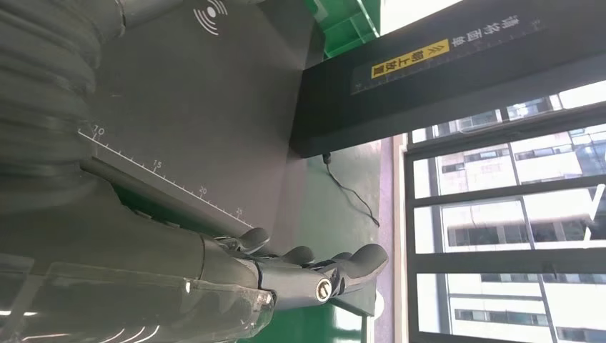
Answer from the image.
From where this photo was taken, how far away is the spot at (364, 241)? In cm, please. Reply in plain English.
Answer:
Measured from the camera, the spot at (364, 241) is 61.9 cm away.
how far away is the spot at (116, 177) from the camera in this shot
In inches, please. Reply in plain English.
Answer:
The spot at (116, 177) is at a depth of 9.1 in.
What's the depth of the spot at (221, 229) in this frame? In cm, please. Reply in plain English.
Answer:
Along the camera's viewing axis, the spot at (221, 229) is 29.8 cm out.
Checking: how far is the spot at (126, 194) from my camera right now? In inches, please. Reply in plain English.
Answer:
Seen from the camera, the spot at (126, 194) lies at a depth of 9.5 in.
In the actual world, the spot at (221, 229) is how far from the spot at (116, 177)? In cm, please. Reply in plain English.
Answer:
The distance separating the spot at (221, 229) and the spot at (116, 177) is roughly 10.5 cm.
